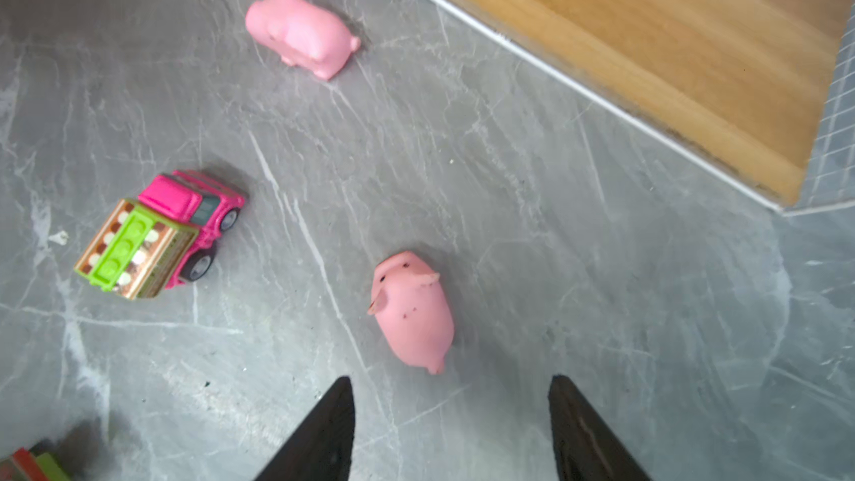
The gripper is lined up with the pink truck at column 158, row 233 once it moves 11.1 cm left and 1.8 cm up.
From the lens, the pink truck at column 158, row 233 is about 13.0 cm away.
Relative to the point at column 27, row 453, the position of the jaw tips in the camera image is higher.
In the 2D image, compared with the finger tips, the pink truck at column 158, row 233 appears higher.
